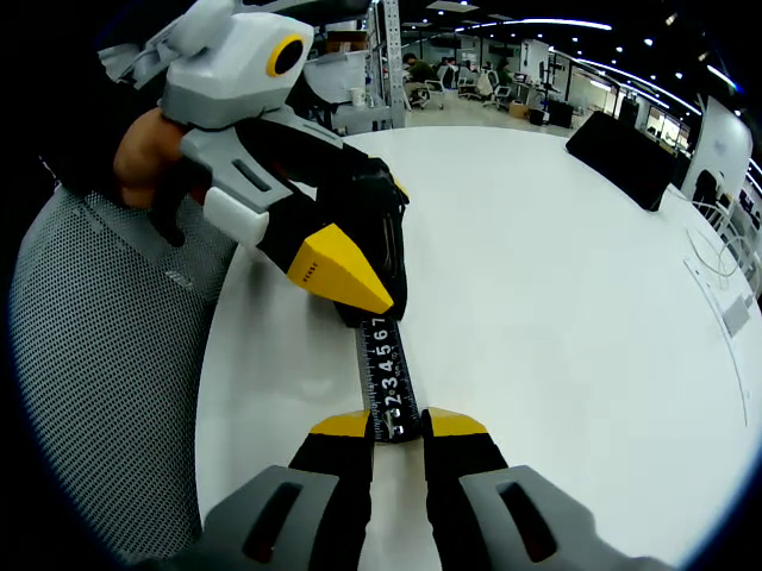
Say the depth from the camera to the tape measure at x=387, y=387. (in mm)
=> around 122 mm
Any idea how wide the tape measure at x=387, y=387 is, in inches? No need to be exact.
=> around 1 in
